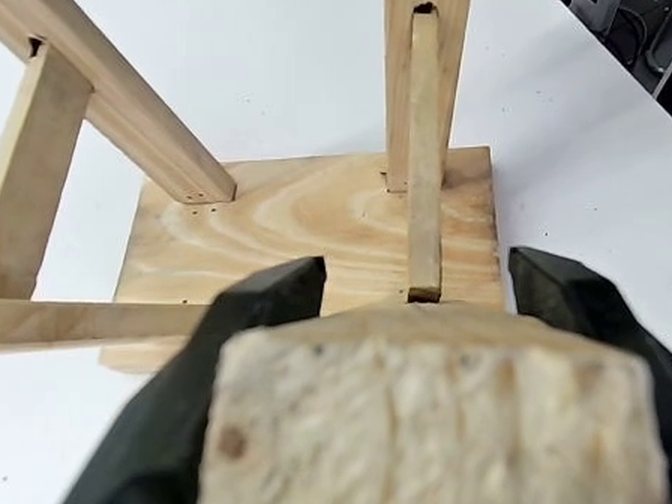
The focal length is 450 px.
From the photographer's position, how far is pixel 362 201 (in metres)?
0.265

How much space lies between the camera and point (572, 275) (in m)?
0.076

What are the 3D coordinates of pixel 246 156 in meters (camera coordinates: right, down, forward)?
(-0.060, -0.066, 0.321)

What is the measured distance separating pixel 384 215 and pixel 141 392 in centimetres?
19.5

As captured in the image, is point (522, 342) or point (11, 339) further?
point (11, 339)

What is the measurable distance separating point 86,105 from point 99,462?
0.527 feet

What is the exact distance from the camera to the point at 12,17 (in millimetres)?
165

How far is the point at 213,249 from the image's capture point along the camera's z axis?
275 mm

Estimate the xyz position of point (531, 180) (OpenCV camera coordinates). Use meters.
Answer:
(0.123, -0.045, 0.273)

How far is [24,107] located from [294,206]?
0.470ft

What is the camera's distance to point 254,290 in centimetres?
8.1

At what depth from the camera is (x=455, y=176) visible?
0.783 feet

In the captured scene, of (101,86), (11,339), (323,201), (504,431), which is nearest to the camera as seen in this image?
(504,431)

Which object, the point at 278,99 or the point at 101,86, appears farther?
the point at 278,99

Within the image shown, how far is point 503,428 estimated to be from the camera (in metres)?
0.050

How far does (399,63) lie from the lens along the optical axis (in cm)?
16.5

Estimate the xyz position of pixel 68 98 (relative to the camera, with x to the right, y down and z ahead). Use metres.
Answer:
(-0.092, -0.054, 0.172)

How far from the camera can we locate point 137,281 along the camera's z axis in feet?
0.918

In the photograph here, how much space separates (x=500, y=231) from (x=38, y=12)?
23.3cm

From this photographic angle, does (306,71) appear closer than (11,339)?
No

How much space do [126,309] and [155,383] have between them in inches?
3.73

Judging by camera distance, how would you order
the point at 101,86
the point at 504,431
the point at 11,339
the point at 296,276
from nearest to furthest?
the point at 504,431, the point at 296,276, the point at 11,339, the point at 101,86

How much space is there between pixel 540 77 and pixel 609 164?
7.8 cm
